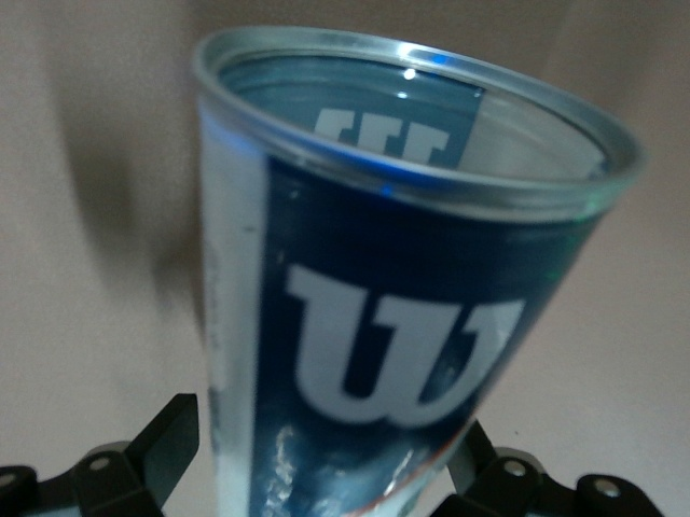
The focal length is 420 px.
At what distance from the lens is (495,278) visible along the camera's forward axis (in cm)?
12.2

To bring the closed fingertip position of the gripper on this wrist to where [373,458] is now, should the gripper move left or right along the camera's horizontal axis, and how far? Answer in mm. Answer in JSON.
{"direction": "right", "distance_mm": 18}

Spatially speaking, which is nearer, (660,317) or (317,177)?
(317,177)

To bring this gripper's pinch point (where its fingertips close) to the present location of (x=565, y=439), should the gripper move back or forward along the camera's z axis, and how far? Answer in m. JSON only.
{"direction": "forward", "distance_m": 0.071}

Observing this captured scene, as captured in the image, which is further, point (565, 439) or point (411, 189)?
point (565, 439)

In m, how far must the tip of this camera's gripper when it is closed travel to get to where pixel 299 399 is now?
0.06

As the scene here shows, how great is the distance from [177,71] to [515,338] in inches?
5.25

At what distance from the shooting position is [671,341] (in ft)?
0.61

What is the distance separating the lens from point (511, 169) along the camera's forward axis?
0.401 ft

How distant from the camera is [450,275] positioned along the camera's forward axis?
0.11 m

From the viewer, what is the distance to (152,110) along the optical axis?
0.11 m

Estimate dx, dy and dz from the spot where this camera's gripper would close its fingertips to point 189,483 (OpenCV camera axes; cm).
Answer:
(-8.0, 6.3, 7.1)

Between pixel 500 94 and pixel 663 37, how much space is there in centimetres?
4.1

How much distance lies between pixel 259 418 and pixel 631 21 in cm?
14.3

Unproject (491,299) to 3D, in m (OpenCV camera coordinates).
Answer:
(0.043, 0.011, 0.125)

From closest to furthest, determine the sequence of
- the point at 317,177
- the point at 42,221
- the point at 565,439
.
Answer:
the point at 317,177 < the point at 42,221 < the point at 565,439

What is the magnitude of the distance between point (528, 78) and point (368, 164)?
0.174ft

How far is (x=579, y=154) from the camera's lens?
4.84 inches

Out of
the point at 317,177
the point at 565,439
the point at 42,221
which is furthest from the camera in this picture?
the point at 565,439

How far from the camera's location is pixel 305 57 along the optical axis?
105 mm

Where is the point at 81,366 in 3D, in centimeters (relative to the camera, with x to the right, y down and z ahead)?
(-10.7, 4.2, 16.6)

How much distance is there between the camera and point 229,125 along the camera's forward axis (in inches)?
3.90

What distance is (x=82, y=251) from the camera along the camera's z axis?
0.433ft

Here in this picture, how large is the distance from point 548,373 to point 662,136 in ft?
0.37

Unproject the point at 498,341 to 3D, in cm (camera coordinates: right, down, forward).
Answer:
(5.1, 2.7, 14.0)

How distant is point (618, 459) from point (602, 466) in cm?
1.1

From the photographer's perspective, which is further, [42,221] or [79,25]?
[42,221]
